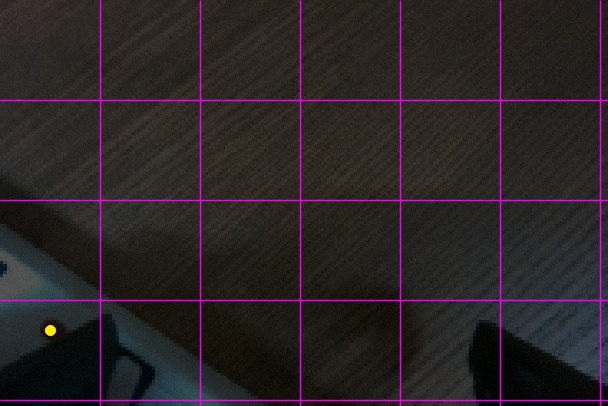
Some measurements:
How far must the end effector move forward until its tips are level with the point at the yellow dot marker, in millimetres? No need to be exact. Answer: 7 mm in the pointing direction.
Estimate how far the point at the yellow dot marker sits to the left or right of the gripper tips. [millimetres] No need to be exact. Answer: About 68 mm to the left.
